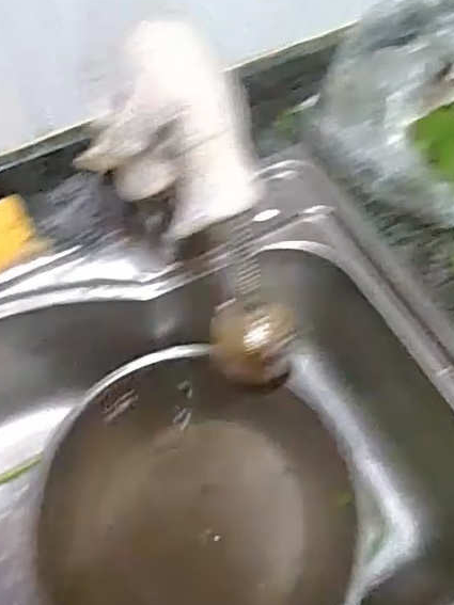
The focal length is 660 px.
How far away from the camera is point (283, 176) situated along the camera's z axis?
2.086 feet

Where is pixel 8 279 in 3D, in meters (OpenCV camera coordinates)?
(-0.198, -0.022, 0.588)

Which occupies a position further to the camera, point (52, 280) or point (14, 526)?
point (14, 526)

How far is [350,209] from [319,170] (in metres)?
0.052

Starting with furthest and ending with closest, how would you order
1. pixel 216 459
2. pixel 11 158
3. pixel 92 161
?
pixel 216 459 → pixel 11 158 → pixel 92 161

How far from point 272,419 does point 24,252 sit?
0.300 meters

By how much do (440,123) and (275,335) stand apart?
0.330 m

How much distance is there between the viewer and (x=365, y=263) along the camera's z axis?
1.967 ft

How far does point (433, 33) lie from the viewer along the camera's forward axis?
57.5cm

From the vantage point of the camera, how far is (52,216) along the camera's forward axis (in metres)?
0.593

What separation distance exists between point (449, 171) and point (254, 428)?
1.046 feet

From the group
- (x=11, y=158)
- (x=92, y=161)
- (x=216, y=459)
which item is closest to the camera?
(x=92, y=161)

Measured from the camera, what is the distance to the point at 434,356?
1.823ft

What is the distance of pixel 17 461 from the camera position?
2.305ft

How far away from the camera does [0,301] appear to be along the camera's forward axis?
1.928 ft

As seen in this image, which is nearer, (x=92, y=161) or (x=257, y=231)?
(x=92, y=161)

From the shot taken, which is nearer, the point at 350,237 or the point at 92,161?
the point at 92,161

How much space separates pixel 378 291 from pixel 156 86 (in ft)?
1.104

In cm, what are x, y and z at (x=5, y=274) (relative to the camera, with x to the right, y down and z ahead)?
(-20.0, -2.6, 58.7)

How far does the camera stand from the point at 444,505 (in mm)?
679

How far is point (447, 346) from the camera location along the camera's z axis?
55.4cm

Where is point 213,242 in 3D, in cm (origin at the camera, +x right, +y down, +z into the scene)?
(-1.3, -5.7, 61.7)

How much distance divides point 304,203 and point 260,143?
8.4cm
